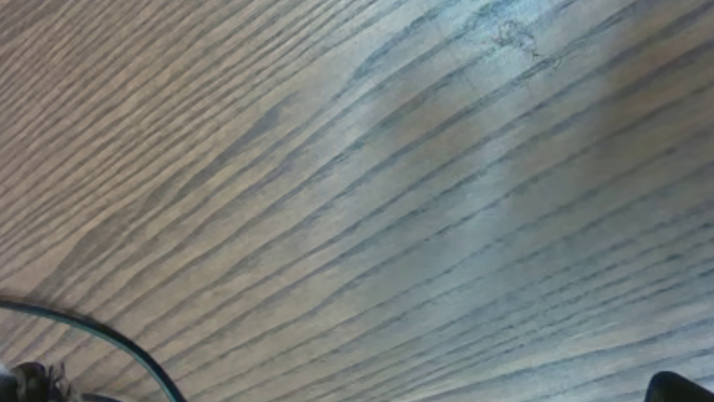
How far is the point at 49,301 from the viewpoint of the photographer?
0.914 ft

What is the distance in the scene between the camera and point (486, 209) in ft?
0.636

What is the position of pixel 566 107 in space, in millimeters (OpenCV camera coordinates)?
(63, -28, 176)

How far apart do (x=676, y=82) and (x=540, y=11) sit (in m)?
0.043

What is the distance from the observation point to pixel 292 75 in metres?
0.203

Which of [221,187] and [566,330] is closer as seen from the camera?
[566,330]

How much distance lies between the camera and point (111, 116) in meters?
0.235

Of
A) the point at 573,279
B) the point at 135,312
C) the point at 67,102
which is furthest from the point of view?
the point at 135,312

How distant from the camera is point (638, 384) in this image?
19.4 centimetres

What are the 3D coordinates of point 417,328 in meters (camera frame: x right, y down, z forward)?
(0.022, 0.047, 0.216)

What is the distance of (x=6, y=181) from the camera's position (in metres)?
0.266

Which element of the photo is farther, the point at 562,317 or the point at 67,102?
the point at 67,102

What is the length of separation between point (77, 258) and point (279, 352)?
0.104 meters

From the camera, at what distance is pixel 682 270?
17.9cm

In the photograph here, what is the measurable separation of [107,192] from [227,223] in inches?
2.27

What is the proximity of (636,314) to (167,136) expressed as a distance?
17.9 cm

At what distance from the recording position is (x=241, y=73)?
0.210 metres

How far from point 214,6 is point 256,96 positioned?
0.035m

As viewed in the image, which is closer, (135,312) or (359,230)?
(359,230)

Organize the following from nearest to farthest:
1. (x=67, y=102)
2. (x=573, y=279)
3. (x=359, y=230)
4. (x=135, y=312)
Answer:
(x=573, y=279) < (x=359, y=230) < (x=67, y=102) < (x=135, y=312)

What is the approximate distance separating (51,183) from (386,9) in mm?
168

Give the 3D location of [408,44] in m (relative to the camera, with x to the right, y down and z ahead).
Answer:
(0.016, -0.050, 0.186)

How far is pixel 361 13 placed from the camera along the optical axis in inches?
7.42
